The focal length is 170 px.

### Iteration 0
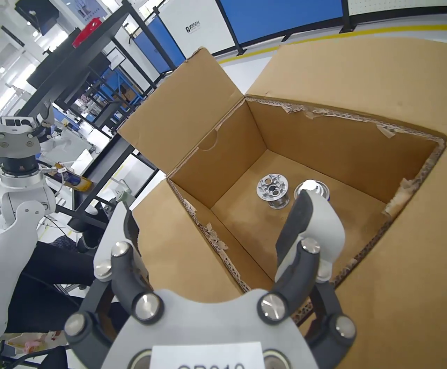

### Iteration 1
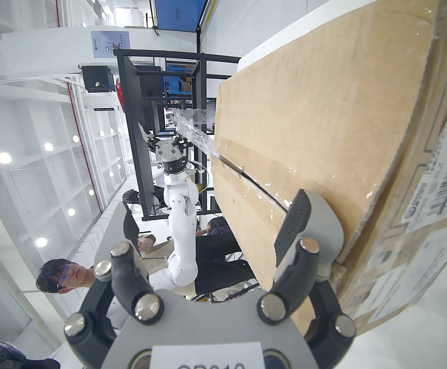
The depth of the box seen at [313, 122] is 3.9 in.
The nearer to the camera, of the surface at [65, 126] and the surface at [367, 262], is the surface at [367, 262].
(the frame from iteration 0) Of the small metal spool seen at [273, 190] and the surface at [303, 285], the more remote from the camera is the small metal spool seen at [273, 190].
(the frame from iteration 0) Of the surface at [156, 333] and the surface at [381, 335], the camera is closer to the surface at [156, 333].
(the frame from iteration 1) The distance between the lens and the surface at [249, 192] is 7.9 in.
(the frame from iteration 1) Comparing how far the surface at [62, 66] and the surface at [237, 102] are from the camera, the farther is the surface at [62, 66].
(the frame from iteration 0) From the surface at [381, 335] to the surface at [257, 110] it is 13.7 in.
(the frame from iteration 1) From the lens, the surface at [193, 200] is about 21.6 in away.
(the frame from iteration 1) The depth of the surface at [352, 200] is 3.2 in.
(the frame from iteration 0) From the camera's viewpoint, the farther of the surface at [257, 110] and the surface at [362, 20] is the surface at [362, 20].
